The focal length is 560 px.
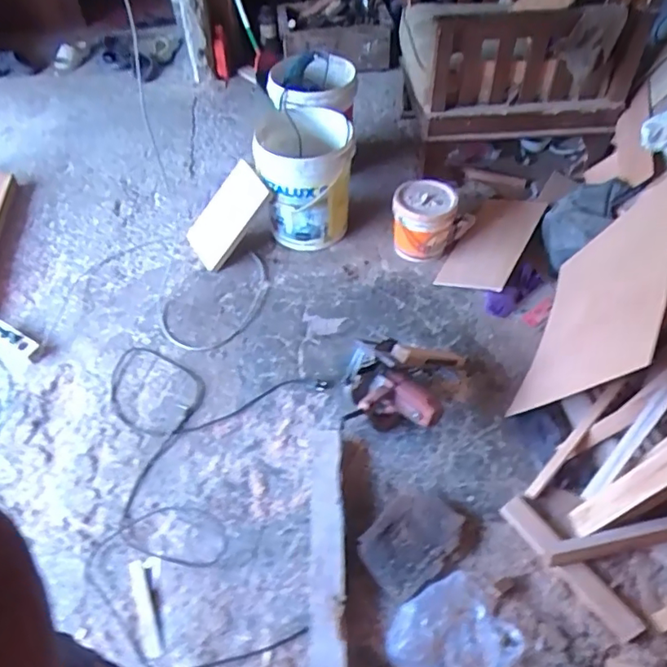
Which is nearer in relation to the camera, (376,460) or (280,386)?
(376,460)

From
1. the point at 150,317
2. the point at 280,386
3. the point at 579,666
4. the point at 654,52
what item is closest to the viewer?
the point at 579,666

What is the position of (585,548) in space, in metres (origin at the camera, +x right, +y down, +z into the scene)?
(0.526, 0.448, 1.176)

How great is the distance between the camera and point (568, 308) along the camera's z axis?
1.65 metres

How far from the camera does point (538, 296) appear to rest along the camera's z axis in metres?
1.72

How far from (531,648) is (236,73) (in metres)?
2.40

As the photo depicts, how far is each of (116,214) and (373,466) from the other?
131.0 centimetres

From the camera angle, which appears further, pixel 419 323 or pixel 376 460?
pixel 419 323

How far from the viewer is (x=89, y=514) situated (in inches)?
52.15

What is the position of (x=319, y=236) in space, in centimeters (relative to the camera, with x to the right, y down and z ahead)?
(-4.6, -31.2, 182.4)

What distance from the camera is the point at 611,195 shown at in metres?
1.77

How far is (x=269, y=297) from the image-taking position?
1763 mm

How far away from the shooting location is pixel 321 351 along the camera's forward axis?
5.315ft

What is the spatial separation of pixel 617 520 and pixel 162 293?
1351 mm

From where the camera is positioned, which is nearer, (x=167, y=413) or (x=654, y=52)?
(x=167, y=413)

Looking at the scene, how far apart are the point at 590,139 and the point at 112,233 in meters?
1.71

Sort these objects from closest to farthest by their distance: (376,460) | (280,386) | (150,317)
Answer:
(376,460)
(280,386)
(150,317)

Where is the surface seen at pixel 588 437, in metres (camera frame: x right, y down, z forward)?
(0.616, 0.251, 1.366)

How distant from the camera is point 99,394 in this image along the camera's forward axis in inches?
60.28

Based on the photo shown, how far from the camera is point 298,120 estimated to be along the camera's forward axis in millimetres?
1784

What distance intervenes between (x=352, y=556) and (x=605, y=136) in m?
1.66

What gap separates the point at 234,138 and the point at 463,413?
1.44 m

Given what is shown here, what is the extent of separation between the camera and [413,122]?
7.515ft
